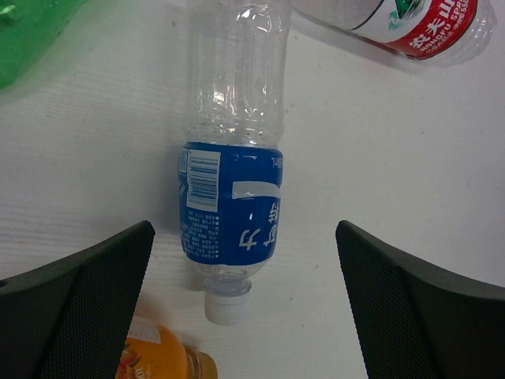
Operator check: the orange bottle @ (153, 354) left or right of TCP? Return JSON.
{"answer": "left"}
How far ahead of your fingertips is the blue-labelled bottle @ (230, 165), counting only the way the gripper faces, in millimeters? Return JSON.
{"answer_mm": 42}
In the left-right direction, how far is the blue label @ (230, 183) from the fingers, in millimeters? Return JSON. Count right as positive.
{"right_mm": -6}
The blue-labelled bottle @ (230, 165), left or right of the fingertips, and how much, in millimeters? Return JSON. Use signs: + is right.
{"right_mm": -6}
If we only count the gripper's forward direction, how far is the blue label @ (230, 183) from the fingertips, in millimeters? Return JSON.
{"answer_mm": 35}
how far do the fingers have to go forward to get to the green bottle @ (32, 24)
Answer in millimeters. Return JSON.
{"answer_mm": 77}
